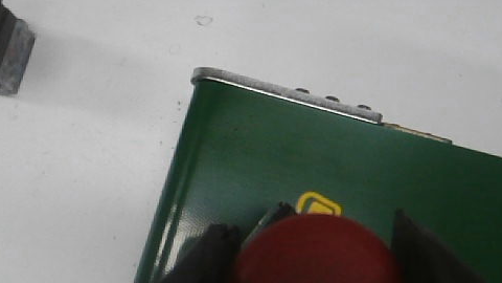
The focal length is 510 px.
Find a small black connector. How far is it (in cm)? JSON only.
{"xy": [4, 35], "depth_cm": 24.0}
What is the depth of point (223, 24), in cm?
28.8
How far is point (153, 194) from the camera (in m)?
0.26
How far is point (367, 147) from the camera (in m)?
0.21
